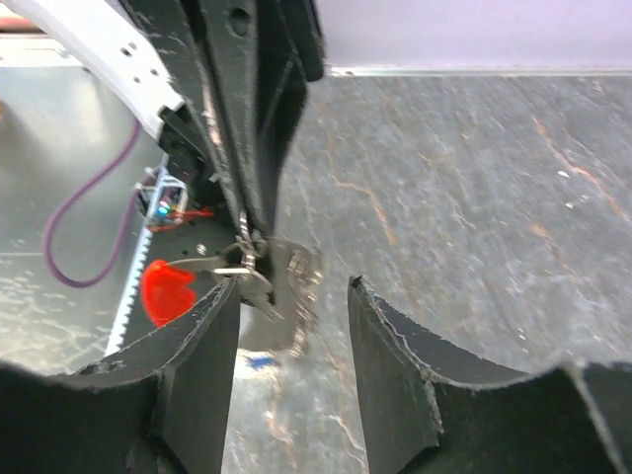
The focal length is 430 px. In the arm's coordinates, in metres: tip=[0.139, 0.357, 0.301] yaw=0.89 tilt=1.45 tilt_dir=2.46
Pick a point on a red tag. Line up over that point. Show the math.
Red tag: at (168, 298)
Where the gripper would land: (307, 421)
Gap right in the picture ≈ -0.064 m
Gap up in the picture ≈ 0.020 m
Picture right, in the arm's axes = (cos(yaw), sin(yaw)) = (cos(0.89), sin(0.89)) = (0.629, 0.777)
Picture up, in the arm's axes = (-sin(yaw), cos(yaw)) = (-0.777, 0.629)
Move = gap right × picture right + gap up × picture up = -0.064 × (0.629, 0.777) + 0.020 × (-0.777, 0.629) = (-0.056, -0.037) m
Goal = tip + move = (0.139, 0.357) + (-0.056, -0.037) = (0.083, 0.320) m
Distance to move = √((-0.056)² + (-0.037)²) = 0.067 m
Lined up before the move (within 0.02 m)? 0.067 ≥ 0.02, so no
